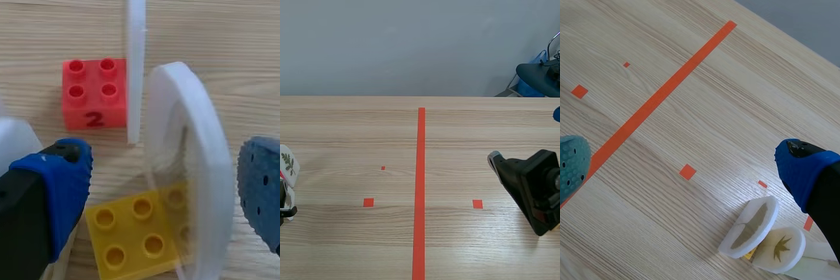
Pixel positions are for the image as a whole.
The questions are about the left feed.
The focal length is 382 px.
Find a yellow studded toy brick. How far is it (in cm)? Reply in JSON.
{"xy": [132, 238], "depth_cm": 14.8}
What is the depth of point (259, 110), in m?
0.210
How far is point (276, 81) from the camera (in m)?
0.220
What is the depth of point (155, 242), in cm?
14.9
